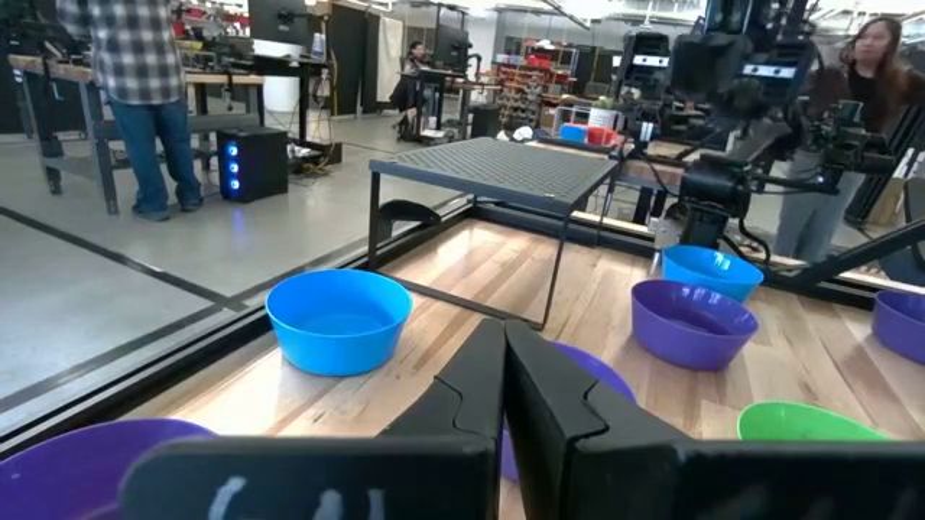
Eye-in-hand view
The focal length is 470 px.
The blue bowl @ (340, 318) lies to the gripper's left.
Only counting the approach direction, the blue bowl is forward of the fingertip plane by 290 millimetres.
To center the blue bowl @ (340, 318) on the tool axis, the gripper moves 126 millimetres to the left and 135 millimetres down.
